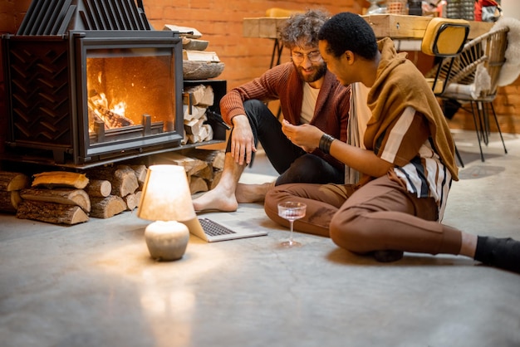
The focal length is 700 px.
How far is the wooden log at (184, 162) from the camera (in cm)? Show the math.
Opposite edges: (157, 155), (205, 168)
True size ~ 26.0 cm
Apparent size = sqrt((205 - 157)**2 + (168 - 155)**2) = 50 px
Distance = focal length * true size / apparent size = 700 * 26.0 / 50 = 364.0 cm
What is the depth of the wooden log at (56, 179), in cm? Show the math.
Opposite edges: (33, 178), (89, 181)
True size ~ 25.0 cm
Apparent size = sqrt((89 - 33)**2 + (181 - 178)**2) = 56 px
Distance = focal length * true size / apparent size = 700 * 25.0 / 56 = 312.5 cm
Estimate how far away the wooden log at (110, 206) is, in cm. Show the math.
Opposite edges: (90, 212), (126, 207)
True size ~ 17.1 cm
Apparent size = sqrt((126 - 90)**2 + (212 - 207)**2) = 36 px
Distance = focal length * true size / apparent size = 700 * 17.1 / 36 = 332.5 cm
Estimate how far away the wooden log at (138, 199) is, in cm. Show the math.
Opposite edges: (139, 190), (136, 207)
True size ~ 7.9 cm
Apparent size = sqrt((139 - 136)**2 + (207 - 190)**2) = 17 px
Distance = focal length * true size / apparent size = 700 * 7.9 / 17 = 325.3 cm
